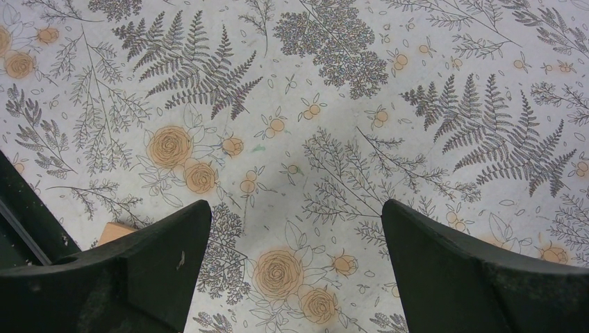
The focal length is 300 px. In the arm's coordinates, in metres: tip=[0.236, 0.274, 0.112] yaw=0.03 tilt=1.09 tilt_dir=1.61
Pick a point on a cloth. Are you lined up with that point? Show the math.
Cloth: pixel (293, 110)
Where the gripper would land if it went straight down: (301, 218)
Gap right in the image ≈ -0.006 m
Gap up in the image ≈ 0.097 m
Image right, in the arm's axes = (cos(yaw), sin(yaw)) = (cos(0.03), sin(0.03)) = (1.000, 0.030)
Image up, in the arm's axes = (-sin(yaw), cos(yaw)) = (-0.030, 1.000)
Move = gap right × image right + gap up × image up = -0.006 × (1.000, 0.030) + 0.097 × (-0.030, 1.000) = (-0.009, 0.097) m
Target = tip + move = (0.236, 0.274) + (-0.009, 0.097) = (0.227, 0.371) m
Distance to move = √((-0.009)² + 0.097²) = 0.097 m
Lined up (within 0.02 m)? 0.097 ≥ 0.02, so no
